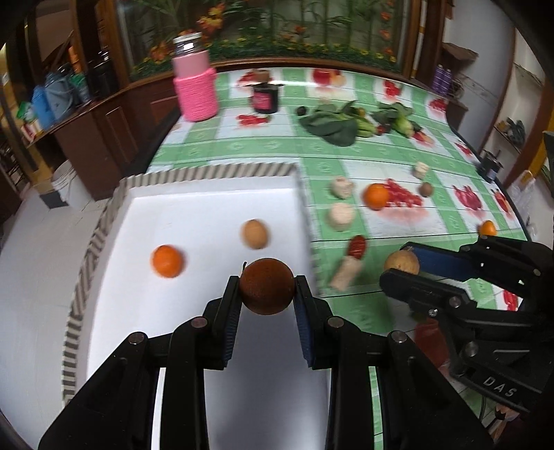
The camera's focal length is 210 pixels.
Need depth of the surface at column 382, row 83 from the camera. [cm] 42.4
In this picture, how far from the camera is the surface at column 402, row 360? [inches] 2.0
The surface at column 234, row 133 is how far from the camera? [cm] 34.1
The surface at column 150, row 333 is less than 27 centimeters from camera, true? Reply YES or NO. YES
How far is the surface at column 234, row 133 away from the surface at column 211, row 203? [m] 0.168
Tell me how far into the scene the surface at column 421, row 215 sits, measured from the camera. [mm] 231
